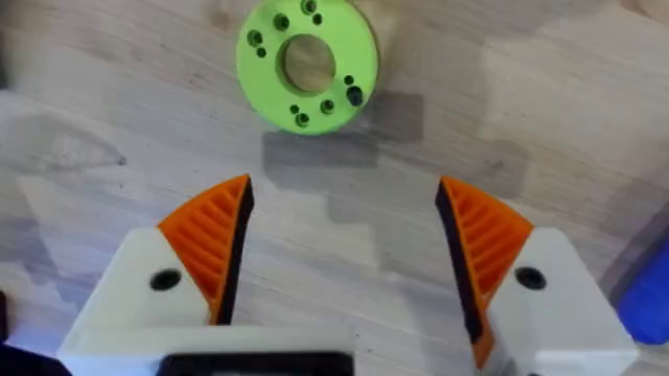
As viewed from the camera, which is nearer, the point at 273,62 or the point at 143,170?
the point at 273,62

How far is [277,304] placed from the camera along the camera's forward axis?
33.5 cm

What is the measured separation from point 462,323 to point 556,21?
0.795ft

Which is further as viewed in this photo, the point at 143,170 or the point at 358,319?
the point at 358,319

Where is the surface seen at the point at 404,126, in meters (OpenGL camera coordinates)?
(0.046, 0.039, -0.268)

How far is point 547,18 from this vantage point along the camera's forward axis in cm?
23.7

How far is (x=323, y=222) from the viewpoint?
0.30m

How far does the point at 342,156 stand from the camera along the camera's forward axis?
11.01 inches

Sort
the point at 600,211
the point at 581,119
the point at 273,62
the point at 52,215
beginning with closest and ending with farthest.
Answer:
the point at 273,62, the point at 581,119, the point at 600,211, the point at 52,215

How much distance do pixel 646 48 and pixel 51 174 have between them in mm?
431

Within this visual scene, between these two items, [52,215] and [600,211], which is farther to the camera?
[52,215]

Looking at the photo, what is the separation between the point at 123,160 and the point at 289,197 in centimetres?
12.9

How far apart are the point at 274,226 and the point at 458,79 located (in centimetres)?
17.4

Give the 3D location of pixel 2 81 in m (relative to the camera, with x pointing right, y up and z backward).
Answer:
(-0.241, 0.072, -0.274)

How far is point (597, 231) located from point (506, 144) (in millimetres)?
103

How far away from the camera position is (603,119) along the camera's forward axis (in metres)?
0.26

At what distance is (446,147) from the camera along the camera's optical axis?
0.892 ft

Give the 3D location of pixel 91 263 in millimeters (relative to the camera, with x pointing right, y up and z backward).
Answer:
(-216, -71, -332)

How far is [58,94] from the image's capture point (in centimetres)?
27.6

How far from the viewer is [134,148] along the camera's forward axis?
0.944 ft

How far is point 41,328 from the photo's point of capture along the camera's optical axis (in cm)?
36.8

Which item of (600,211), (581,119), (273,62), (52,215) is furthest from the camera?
(52,215)

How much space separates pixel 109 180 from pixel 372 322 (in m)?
0.25
